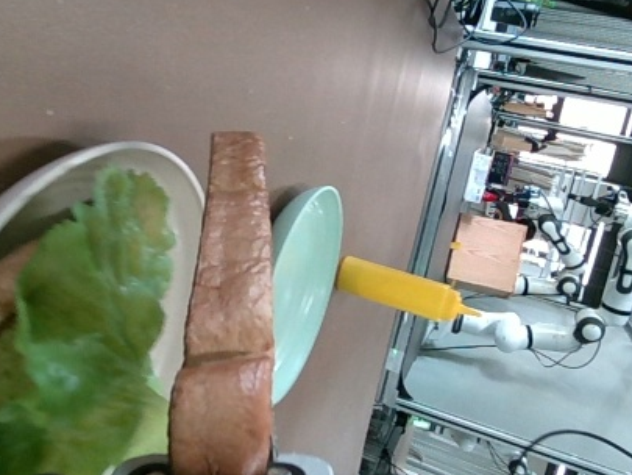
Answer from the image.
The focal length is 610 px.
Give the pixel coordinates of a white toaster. I don't see a white toaster.
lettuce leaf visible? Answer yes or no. Yes
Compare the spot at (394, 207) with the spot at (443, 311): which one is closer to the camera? The spot at (443, 311), I think.
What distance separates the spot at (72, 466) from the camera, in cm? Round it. I'd estimate 18 centimetres.
